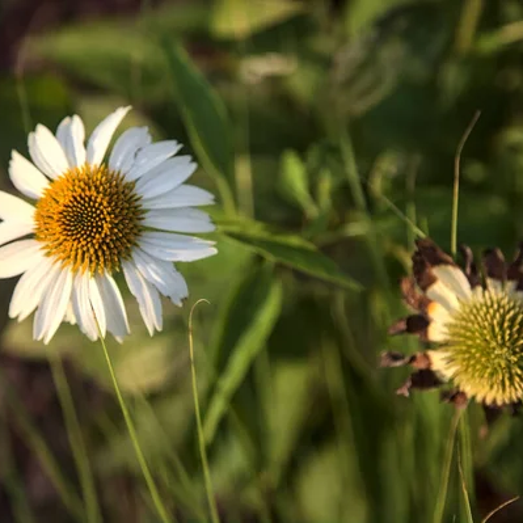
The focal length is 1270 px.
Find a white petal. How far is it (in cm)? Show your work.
Pixel: (176, 247)
Edges: (139, 241), (216, 252)
Size in the image = sqrt((216 - 139)^2 + (252 - 241)^2) = 78 px
Actual size: about 2.2 cm
Distance = focal length * actual size / size in the image = 1270 * 2.2 / 78 = 35.8 cm
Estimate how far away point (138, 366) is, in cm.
50.1
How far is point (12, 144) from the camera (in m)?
0.483
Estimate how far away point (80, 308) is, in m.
0.356
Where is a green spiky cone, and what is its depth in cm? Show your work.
Pixel: (498, 348)
Edges: (486, 404), (509, 291)
Size in the image = sqrt((509 - 486)^2 + (404 - 291)^2) = 115 px
Actual size: about 3.2 cm
Distance = focal length * actual size / size in the image = 1270 * 3.2 / 115 = 35.3 cm
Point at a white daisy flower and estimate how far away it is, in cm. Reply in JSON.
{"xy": [95, 228], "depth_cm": 36.7}
